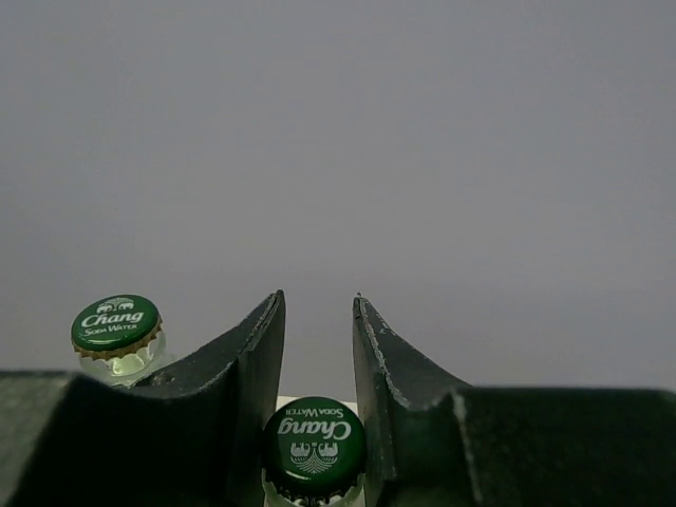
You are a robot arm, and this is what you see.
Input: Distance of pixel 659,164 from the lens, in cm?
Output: 31.7 centimetres
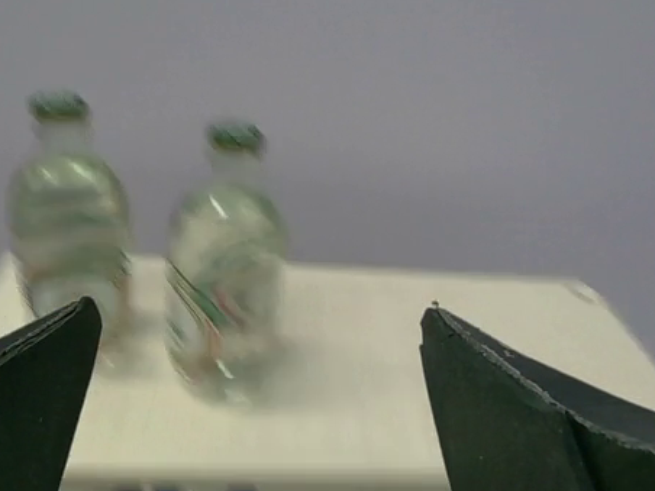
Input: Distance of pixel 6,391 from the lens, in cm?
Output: 9.6 centimetres
